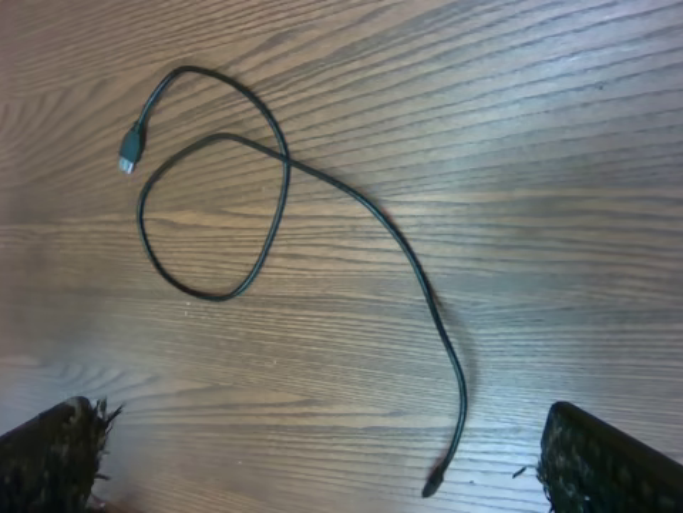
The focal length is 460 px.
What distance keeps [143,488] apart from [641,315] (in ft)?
1.713

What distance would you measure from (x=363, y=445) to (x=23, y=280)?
0.424 meters

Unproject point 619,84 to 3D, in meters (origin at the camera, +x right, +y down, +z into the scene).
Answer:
(0.149, -0.092, 0.250)

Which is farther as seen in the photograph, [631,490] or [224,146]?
[224,146]

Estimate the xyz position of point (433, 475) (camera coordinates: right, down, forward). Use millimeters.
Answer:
(70, 168, 356)

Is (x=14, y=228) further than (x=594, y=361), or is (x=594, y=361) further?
(x=14, y=228)

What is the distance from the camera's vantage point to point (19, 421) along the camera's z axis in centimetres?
59.4

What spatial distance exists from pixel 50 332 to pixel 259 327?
294 mm

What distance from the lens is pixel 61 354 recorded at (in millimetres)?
517

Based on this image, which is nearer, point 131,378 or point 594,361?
point 594,361

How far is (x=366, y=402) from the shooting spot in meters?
0.365

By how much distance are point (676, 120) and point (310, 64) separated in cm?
21.8

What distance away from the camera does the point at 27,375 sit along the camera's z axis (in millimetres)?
557

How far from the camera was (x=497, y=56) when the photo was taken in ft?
0.884

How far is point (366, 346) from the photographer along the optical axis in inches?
13.89

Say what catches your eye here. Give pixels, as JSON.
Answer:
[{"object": "cable", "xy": [286, 161]}]

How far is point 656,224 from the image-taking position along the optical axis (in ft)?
0.848

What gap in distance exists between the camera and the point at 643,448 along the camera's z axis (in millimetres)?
74
